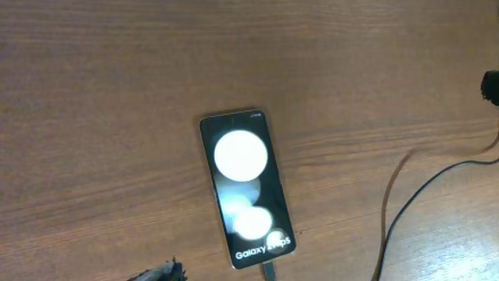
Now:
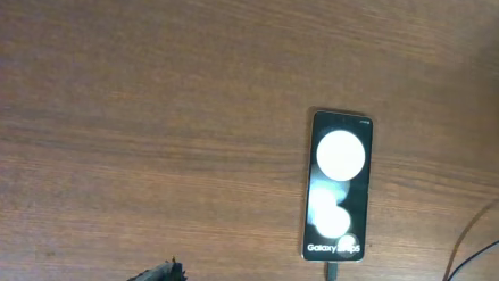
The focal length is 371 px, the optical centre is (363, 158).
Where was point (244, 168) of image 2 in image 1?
[142, 200]
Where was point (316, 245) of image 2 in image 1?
[244, 251]
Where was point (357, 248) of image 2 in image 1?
[287, 240]
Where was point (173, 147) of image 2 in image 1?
[50, 204]
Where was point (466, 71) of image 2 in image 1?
[344, 36]
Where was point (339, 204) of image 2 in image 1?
[254, 204]
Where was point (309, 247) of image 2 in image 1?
[238, 255]
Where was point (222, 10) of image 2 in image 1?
[56, 41]
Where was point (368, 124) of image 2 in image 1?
[260, 116]
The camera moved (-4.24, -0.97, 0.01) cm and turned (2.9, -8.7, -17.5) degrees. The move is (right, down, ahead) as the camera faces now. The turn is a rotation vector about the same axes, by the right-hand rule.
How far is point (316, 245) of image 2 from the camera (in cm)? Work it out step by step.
Same point in image 1: (244, 251)
Lens distortion: small
With the camera's turn undone = (244, 251) rotated by (-2.9, 8.7, 17.5) degrees = (278, 236)
Disparity in x = 278 − 316 = -38 px
Pixels from centre = 278 − 363 = -85 px
Depth = (focal length × move right − pixels from centre × move ahead) ÷ disparity = (371 × (-4.24) − (-85) × 0.01) ÷ (-38) = (-1573.04 − (-0.85)) ÷ (-38) = -1572.19 ÷ (-38) = 41.4 cm
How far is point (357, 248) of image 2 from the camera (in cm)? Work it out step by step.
Same point in image 1: (287, 240)
Lens distortion: small
With the camera's turn undone = (287, 240) rotated by (-2.9, 8.7, 17.5) degrees = (319, 239)
Disparity in x = 319 − 357 = -38 px
Pixels from centre = 319 − 363 = -44 px
Depth = (focal length × move right − pixels from centre × move ahead) ÷ disparity = (371 × (-4.24) − (-44) × 0.01) ÷ (-38) = (-1573.04 − (-0.44)) ÷ (-38) = -1572.6 ÷ (-38) = 41.4 cm
